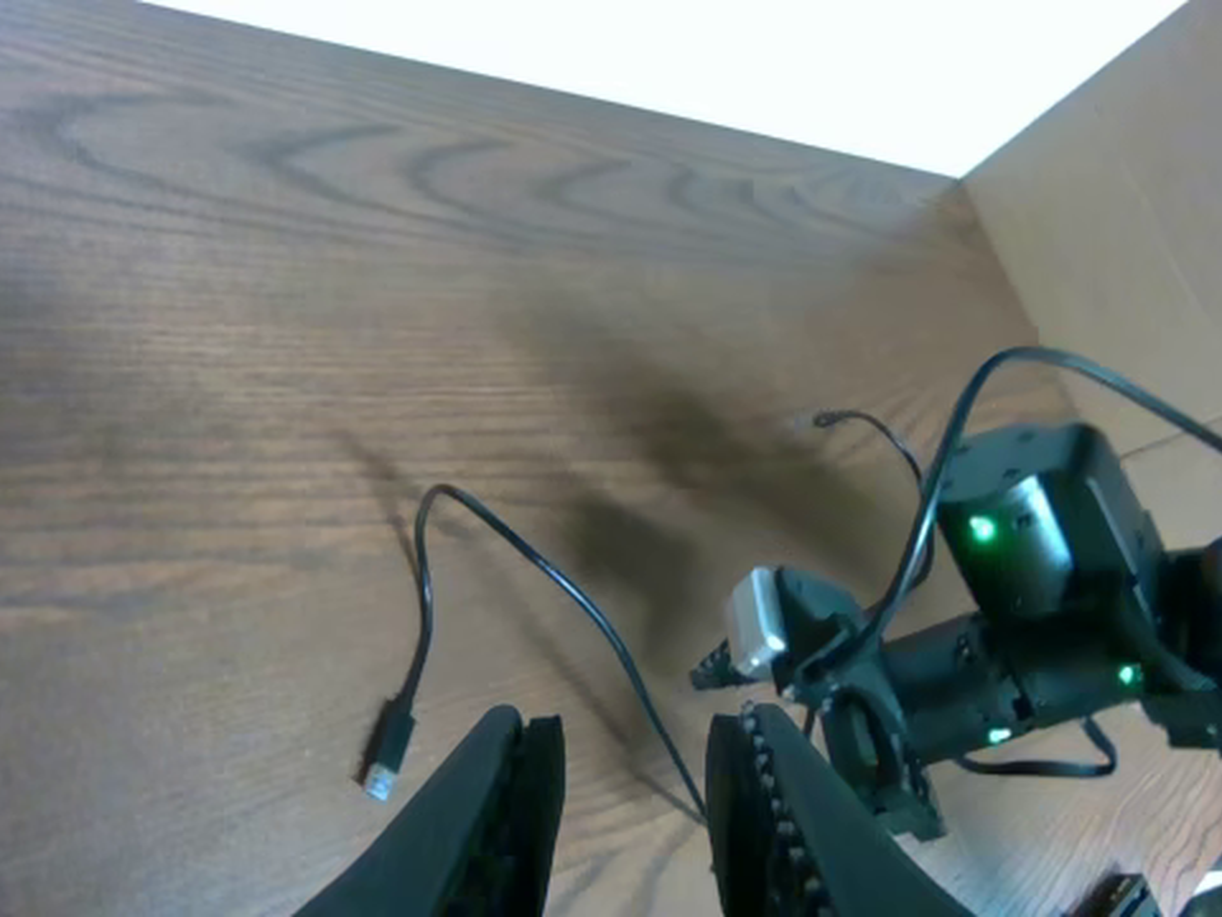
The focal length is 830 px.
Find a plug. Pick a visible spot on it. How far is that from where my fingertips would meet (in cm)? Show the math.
Where the fingertips would meet: at (629, 752), depth ~ 9.5 cm
Plug: at (390, 737), depth ~ 38.7 cm
Forward = object depth - fingertip depth = 38.7 - 9.5 = 29.2 cm
Right of the fingertips ~ -11.5 cm
Down from the fingertips ~ 9.7 cm
Straight-line distance = sqrt(forward**2 + right**2 + down**2) = sqrt(29.2**2 + (-11.5)**2 + 9.7**2) = 32.8 cm
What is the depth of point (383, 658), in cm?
40.3
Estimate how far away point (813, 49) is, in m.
0.73
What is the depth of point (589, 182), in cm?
63.8
